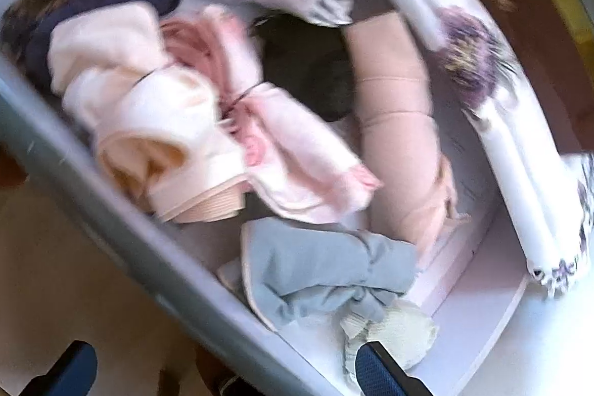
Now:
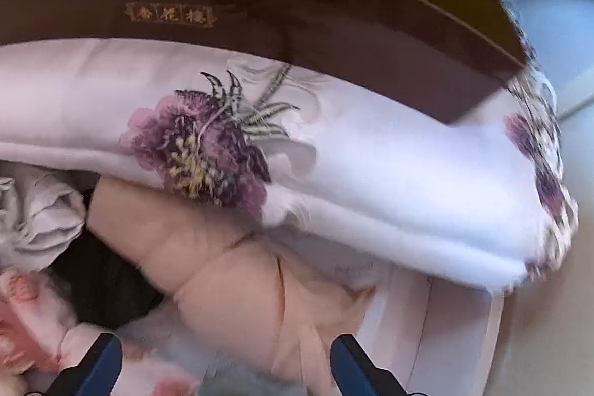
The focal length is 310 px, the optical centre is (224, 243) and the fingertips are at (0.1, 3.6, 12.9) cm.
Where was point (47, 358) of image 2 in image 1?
[229, 91]
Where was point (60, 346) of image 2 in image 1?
[252, 89]
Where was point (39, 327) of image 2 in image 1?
[242, 62]
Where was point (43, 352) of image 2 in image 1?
[230, 84]
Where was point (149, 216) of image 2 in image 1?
[406, 56]
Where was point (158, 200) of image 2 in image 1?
[412, 52]
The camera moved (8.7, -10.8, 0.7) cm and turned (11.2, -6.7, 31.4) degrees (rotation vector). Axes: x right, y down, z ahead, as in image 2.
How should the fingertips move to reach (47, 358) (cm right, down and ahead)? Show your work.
In image 1: (229, 91)
Lens distortion: too large to triangulate
Depth ≈ 15.3 cm
Right of the camera ≈ -10.6 cm
Down from the camera ≈ 6.8 cm
Offset = (right, down, depth) - fingertips = (-10.6, 6.8, 15.3) - (0.1, 3.6, 12.9) = (-10.7, 3.2, 2.4) cm
If I closed now, would that point be between the fingertips? no
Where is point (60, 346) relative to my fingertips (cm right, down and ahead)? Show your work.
In image 1: (252, 89)
Lens distortion: too large to triangulate
Depth ≈ 15.7 cm
Right of the camera ≈ -9.7 cm
Down from the camera ≈ 6.1 cm
Offset = (right, down, depth) - fingertips = (-9.7, 6.1, 15.7) - (0.1, 3.6, 12.9) = (-9.8, 2.5, 2.8) cm
If I closed now, would that point be between the fingertips? no
